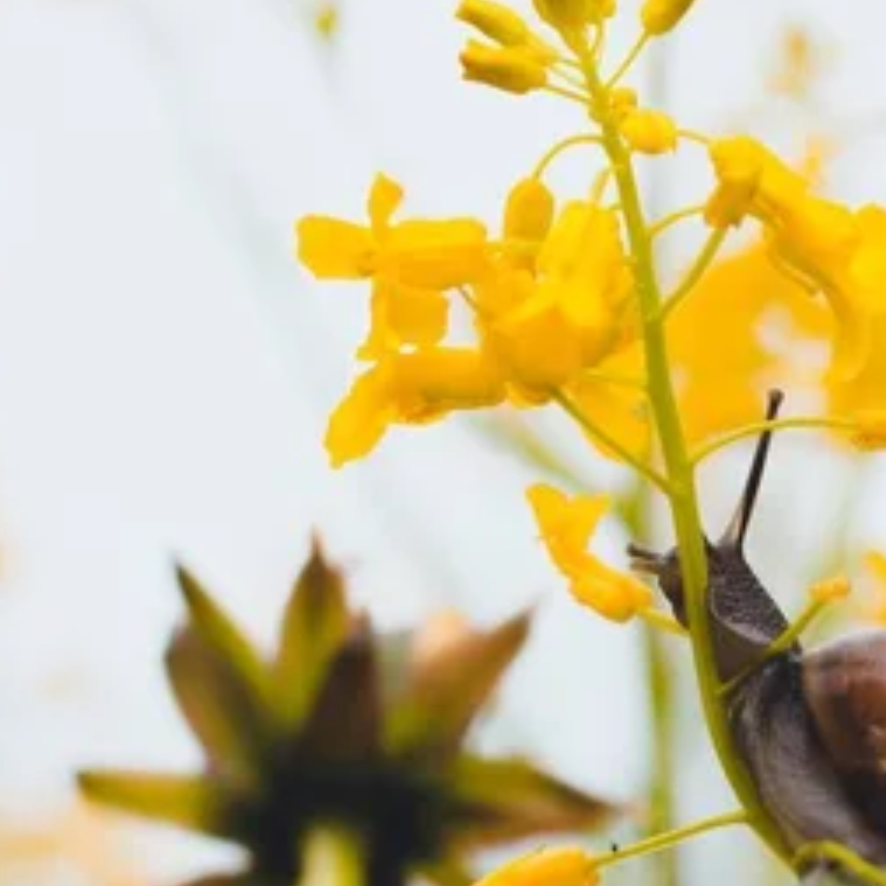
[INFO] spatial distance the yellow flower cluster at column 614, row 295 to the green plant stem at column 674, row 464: 0.018 meters
